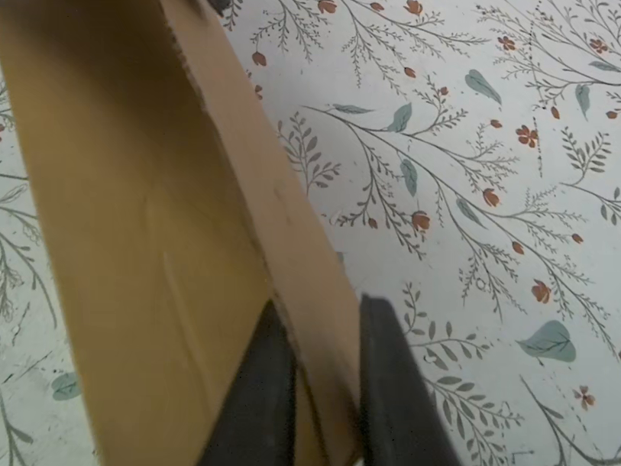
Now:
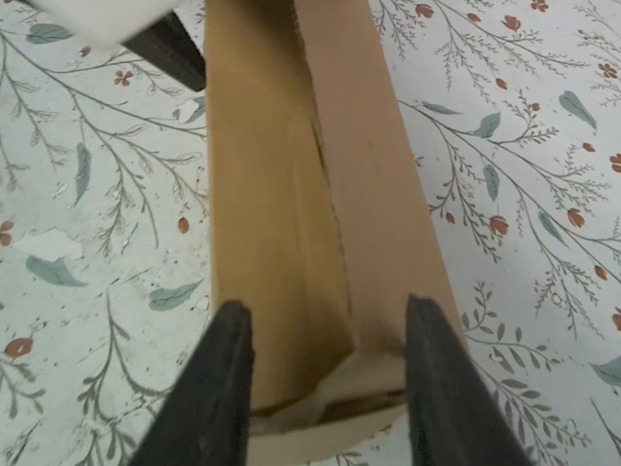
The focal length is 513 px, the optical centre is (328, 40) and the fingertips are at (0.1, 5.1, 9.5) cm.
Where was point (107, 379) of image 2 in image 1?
out of view
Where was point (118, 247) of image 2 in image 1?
[8, 336]
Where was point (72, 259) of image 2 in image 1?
out of view
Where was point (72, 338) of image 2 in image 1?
out of view
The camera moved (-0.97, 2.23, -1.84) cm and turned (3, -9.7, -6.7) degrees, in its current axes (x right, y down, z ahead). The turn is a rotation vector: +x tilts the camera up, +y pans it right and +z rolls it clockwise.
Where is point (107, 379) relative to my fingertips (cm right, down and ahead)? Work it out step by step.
In image 1: out of view, so can't triangulate
Depth ≈ 23.3 cm
Right of the camera ≈ -10.1 cm
Down from the camera ≈ 14.4 cm
Offset = (right, down, depth) − fingertips = (-10.1, 14.4, 23.3) − (0.1, 5.1, 9.5) = (-10.2, 9.3, 13.8) cm
Would the fingertips close on that exact spot? no
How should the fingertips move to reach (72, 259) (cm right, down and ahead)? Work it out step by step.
In image 1: out of view, so can't triangulate
Depth ≈ 26.0 cm
Right of the camera ≈ -13.0 cm
Down from the camera ≈ 10.4 cm
Offset = (right, down, depth) − fingertips = (-13.0, 10.4, 26.0) − (0.1, 5.1, 9.5) = (-13.1, 5.3, 16.5) cm
Would the fingertips close on that exact spot? no
